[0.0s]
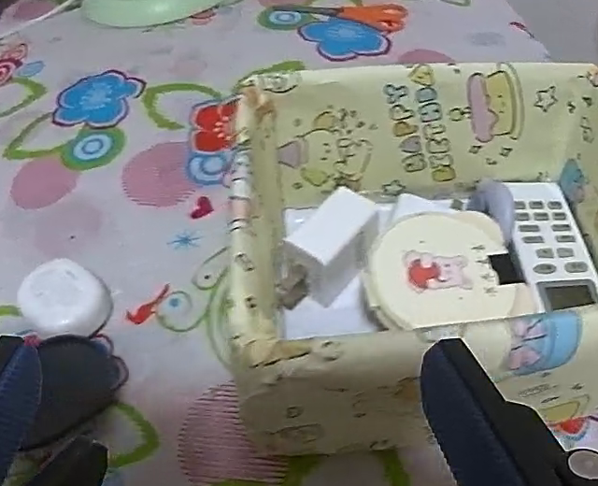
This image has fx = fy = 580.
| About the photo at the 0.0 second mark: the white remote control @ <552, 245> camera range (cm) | 28 |
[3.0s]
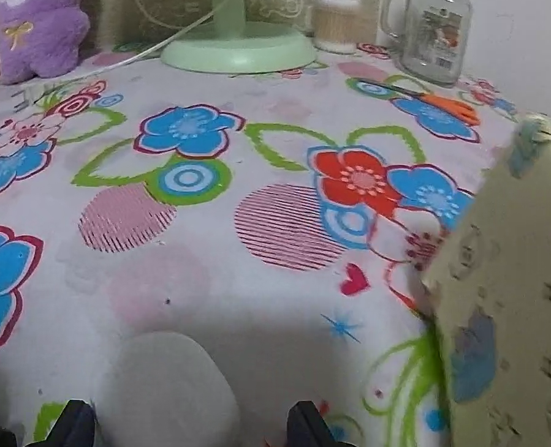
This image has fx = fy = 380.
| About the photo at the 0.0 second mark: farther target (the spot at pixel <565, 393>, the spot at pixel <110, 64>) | spot at pixel <110, 64> |
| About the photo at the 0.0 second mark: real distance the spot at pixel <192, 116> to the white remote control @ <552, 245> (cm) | 27 |
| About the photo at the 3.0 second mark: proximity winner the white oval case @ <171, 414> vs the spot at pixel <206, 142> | white oval case @ <171, 414> |
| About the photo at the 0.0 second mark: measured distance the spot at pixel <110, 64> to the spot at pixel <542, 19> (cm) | 61 |
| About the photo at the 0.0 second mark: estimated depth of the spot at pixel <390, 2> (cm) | 52 |
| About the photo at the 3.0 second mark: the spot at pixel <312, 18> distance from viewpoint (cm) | 43 |
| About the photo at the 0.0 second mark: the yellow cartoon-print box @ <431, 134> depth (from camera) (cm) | 29 |
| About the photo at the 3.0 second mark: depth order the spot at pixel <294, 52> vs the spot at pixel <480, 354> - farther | spot at pixel <294, 52> |
